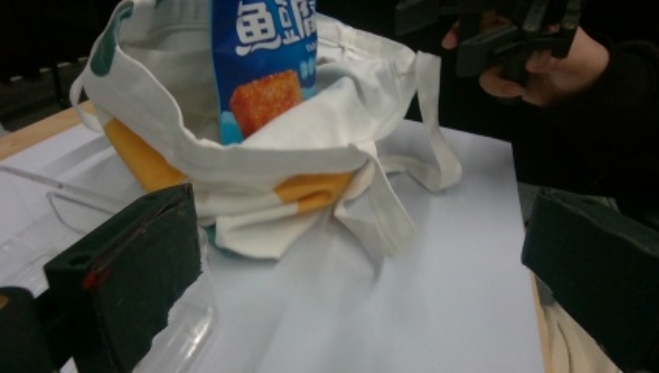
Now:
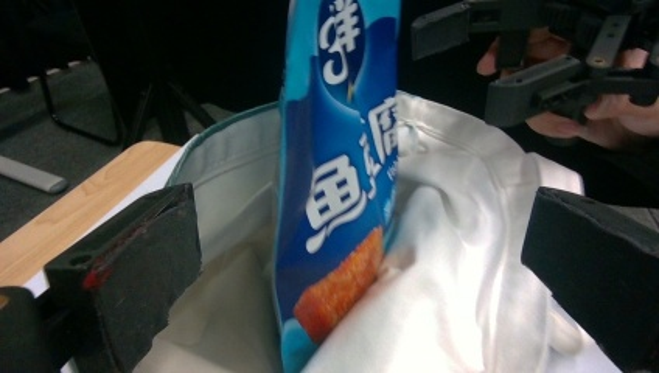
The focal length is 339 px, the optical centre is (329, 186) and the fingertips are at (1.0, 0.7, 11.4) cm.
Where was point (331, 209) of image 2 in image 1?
[255, 35]
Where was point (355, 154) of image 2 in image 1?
[271, 5]
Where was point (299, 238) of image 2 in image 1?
[230, 39]
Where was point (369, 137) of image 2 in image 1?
[287, 7]
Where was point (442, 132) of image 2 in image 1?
[366, 53]
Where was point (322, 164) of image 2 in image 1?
[247, 4]
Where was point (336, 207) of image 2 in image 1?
[258, 35]
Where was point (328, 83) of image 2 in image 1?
out of view
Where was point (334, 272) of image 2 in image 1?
[258, 82]
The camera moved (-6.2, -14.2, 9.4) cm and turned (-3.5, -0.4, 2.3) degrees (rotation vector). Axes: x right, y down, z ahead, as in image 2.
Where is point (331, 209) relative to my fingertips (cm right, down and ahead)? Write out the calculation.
Match in image 1: (255, 35)
Lens distortion: small
Corrected for the turn = (255, 35) rotated by (3.5, 0.4, -2.3) degrees = (249, 13)
Shift in y = 13 - 209 = -196 px
Pixels from centre = 13 - 186 = -173 px
Depth = (focal length * move down - pixels from centre * move ahead) / shift = (339 * (-14.2) - (-173) * 9.4) / (-196) = (-4813.8 - (-1626.2)) / (-196) = -3187.6 / (-196) = 16.3 cm
Right of the camera = (x - centre x) * depth / focal length = (331 - 329) * 16.3 / 339 = 0.1 cm
Down from the camera = (y - centre y) * depth / focal length = (209 - 186) * 16.3 / 339 = 1.1 cm
From the fingertips = (right, down, depth) - fingertips = (0.1, 1.1, 16.3) - (1.0, 0.7, 11.4) = (-0.9, 0.4, 4.9) cm
Would the fingertips close on that exact spot? no
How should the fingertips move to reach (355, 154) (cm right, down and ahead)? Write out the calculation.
Match in image 1: (271, 5)
Lens distortion: small
Corrected for the turn = (271, 5) rotated by (3.5, 0.4, -2.3) degrees = (264, -20)
Shift in y = -20 - 154 = -174 px
Pixels from centre = -20 - 186 = -206 px
Depth = (focal length * move down - pixels from centre * move ahead) / shift = (339 * (-14.2) - (-206) * 9.4) / (-174) = (-4813.8 - (-1936.4)) / (-174) = -2877.4 / (-174) = 16.5 cm
Right of the camera = (x - centre x) * depth / focal length = (355 - 329) * 16.5 / 339 = 1.3 cm
Down from the camera = (y - centre y) * depth / focal length = (154 - 186) * 16.5 / 339 = -1.6 cm
From the fingertips = (right, down, depth) - fingertips = (1.3, -1.6, 16.5) - (1.0, 0.7, 11.4) = (0.3, -2.3, 5.1) cm
Would the fingertips close on that exact spot? no
